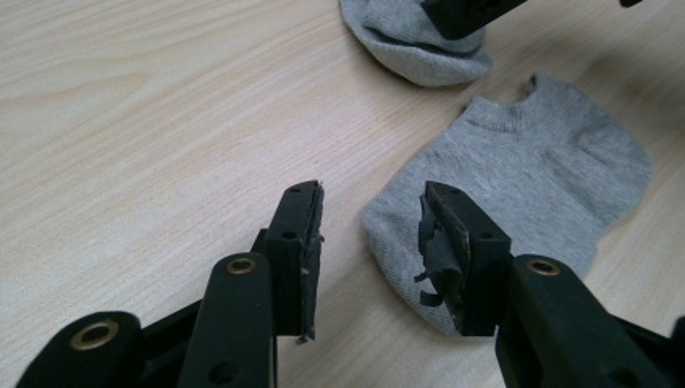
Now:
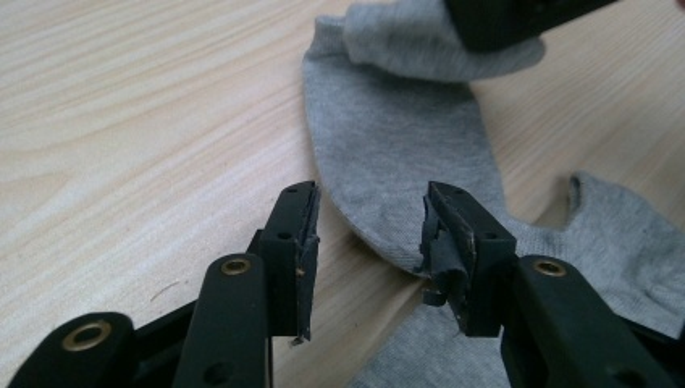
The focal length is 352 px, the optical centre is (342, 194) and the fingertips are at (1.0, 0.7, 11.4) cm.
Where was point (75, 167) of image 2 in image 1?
[153, 70]
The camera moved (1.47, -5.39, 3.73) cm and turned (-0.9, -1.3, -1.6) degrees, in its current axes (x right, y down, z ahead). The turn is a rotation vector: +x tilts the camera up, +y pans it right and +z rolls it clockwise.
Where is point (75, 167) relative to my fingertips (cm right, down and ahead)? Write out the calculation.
In image 1: (153, 70)
Lens distortion: small
Corrected for the turn = (153, 70) rotated by (0.9, 1.3, 1.6) degrees = (166, 60)
Parallax in y = 60 - 167 = -107 px
Pixels from centre = 60 - 194 = -134 px
Depth = (focal length * move down - pixels from centre * move ahead) / parallax = (352 * (-5.39) - (-134) * 3.73) / (-107) = (-1897.28 - (-499.82)) / (-107) = -1397.46 / (-107) = 13.1 cm
Right of the camera ≈ -10.1 cm
Down from the camera ≈ -1.0 cm
From the fingertips = (right, down, depth) - fingertips = (-10.1, -1.0, 13.1) - (1.0, 0.7, 11.4) = (-11.1, -1.7, 1.7) cm
Would the fingertips close on that exact spot? no
